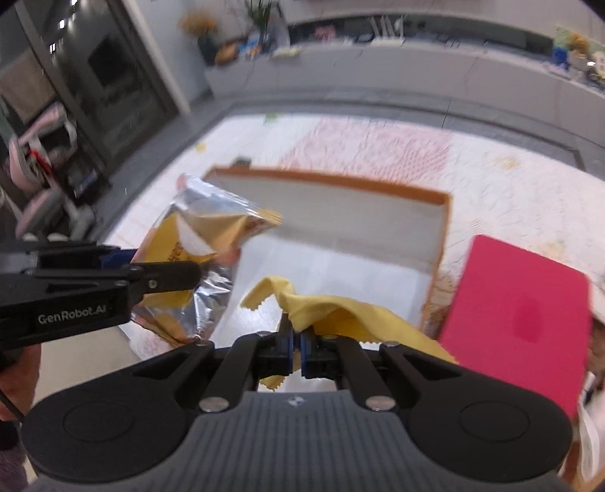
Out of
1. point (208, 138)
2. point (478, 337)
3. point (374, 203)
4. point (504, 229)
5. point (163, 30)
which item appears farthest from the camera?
point (163, 30)

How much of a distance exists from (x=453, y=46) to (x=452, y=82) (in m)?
0.225

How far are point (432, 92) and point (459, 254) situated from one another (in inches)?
57.52

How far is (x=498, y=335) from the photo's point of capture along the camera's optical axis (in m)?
0.143

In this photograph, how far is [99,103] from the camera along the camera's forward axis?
163.2 cm

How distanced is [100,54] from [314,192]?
2.530 metres

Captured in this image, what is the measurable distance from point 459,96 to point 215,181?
1.532 meters

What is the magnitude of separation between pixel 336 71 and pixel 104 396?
75.18 inches

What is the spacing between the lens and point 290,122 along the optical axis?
612mm

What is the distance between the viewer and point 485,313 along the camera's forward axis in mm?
154

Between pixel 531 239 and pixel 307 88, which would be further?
pixel 307 88

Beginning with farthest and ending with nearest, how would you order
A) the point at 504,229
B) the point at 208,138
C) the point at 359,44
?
the point at 359,44 → the point at 208,138 → the point at 504,229

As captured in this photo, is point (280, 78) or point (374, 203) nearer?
point (374, 203)

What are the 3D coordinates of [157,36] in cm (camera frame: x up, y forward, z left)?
(186.6, 162.3, 120.8)

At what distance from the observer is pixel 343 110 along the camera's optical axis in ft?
4.637

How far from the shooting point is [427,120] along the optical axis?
1.172m

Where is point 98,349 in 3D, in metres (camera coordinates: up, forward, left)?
(-0.173, 0.406, 0.374)

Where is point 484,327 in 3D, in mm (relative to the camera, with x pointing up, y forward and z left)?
(-46, 149, -119)

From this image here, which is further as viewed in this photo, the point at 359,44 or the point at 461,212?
the point at 359,44

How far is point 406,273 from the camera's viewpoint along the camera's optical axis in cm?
30.6

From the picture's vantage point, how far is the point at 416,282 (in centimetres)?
29.6

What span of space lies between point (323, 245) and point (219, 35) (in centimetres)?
248.1

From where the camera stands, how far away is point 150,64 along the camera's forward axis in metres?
1.780
